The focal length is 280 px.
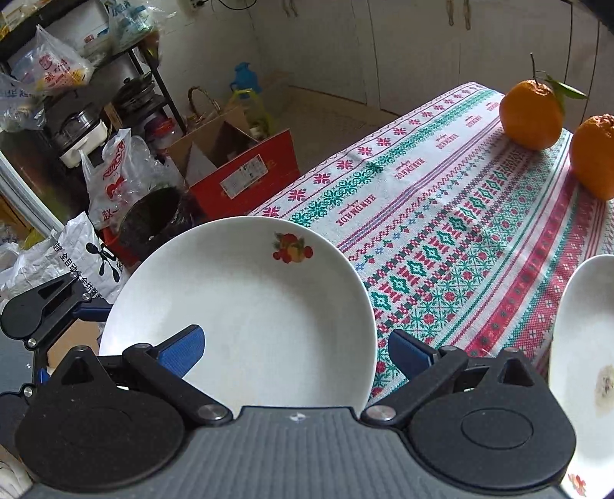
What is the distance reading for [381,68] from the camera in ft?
3.068

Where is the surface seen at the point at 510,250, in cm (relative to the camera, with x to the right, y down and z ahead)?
(15.8, -1.0, 16.9)

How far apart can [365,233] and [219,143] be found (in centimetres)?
85.6

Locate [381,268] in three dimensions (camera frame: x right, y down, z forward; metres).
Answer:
(0.057, 0.004, 0.187)

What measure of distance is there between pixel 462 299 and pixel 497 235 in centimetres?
6.7

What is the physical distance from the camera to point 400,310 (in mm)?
169

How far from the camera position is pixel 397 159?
240mm

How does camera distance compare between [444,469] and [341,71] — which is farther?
[341,71]

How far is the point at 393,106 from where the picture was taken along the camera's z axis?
3.442ft

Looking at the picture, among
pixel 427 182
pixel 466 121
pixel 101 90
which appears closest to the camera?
pixel 427 182

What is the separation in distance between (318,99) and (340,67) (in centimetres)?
29.5

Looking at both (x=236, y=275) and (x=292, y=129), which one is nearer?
(x=236, y=275)

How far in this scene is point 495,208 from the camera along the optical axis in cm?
19.2

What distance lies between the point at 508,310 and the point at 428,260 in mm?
68

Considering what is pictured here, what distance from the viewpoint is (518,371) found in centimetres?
6.7

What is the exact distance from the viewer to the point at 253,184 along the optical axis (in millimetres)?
750

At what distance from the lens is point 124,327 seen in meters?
0.175

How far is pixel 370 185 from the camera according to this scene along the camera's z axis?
0.231 meters

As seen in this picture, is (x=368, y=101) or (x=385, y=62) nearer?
(x=385, y=62)

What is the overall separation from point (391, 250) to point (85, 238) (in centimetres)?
70.4

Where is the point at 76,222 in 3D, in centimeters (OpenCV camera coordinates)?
(-54.1, -10.2, 54.1)

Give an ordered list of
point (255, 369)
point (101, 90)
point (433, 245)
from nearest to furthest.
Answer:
point (255, 369) → point (433, 245) → point (101, 90)

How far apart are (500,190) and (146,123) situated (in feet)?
4.886
